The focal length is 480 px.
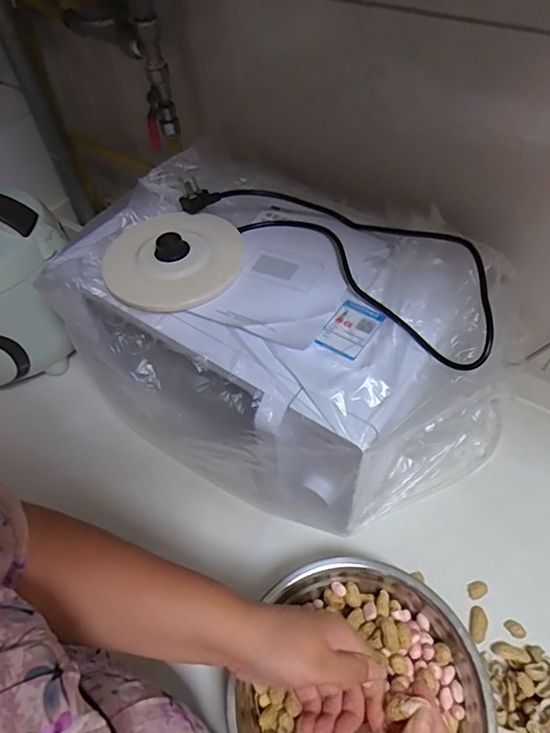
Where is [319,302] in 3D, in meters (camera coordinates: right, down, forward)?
(0.044, -0.065, 0.484)

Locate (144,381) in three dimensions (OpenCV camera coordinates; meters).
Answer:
(-0.129, 0.015, 0.475)

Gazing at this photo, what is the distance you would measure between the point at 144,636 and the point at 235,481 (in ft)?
0.780

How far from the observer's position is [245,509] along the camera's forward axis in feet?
2.012

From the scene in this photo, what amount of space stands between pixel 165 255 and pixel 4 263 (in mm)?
243

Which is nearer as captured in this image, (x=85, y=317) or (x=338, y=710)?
(x=338, y=710)

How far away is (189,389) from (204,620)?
196 mm

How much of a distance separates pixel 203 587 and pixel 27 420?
0.542 m

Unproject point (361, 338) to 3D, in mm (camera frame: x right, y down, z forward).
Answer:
(83, -27, 460)

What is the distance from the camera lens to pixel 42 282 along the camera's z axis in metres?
0.501

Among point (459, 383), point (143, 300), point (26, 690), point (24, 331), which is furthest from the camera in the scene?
point (24, 331)

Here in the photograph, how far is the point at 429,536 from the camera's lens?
58.7 centimetres

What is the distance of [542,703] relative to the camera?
0.459 metres

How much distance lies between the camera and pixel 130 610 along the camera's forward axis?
0.332 meters

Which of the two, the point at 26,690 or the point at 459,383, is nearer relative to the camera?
the point at 26,690

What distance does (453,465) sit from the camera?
2.065 feet

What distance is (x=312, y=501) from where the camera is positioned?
507mm

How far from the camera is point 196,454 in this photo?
53.9 centimetres

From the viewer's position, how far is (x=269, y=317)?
473 mm

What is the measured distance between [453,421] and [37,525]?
44.4 cm

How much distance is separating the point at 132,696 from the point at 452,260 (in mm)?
468

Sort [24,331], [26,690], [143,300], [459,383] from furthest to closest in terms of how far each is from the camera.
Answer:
[24,331] > [143,300] > [459,383] > [26,690]

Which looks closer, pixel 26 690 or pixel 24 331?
pixel 26 690
